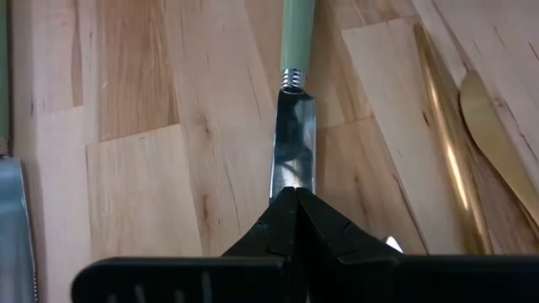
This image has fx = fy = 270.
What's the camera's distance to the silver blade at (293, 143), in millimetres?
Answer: 108
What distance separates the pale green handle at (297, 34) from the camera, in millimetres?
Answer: 116
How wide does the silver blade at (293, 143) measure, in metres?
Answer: 0.016
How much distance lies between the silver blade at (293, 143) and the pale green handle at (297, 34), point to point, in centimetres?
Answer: 4.8
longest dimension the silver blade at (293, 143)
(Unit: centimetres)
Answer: 3.8
